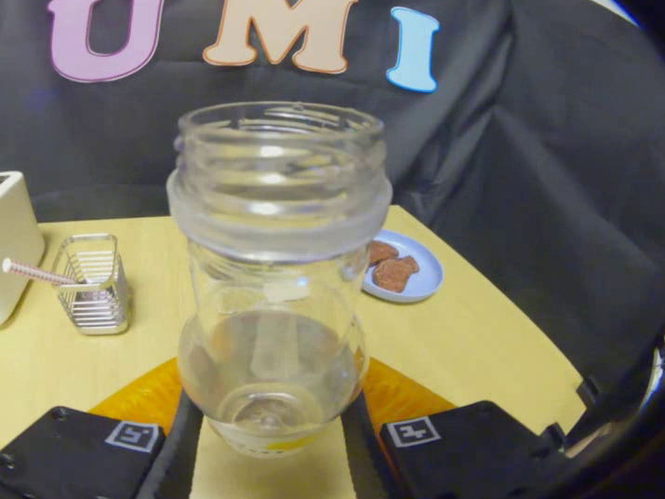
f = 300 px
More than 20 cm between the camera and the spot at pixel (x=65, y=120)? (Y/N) Y.
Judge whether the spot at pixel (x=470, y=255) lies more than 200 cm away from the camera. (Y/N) N.
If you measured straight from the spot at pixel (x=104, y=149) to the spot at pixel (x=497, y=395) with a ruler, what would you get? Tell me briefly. Just about 86.8 cm.
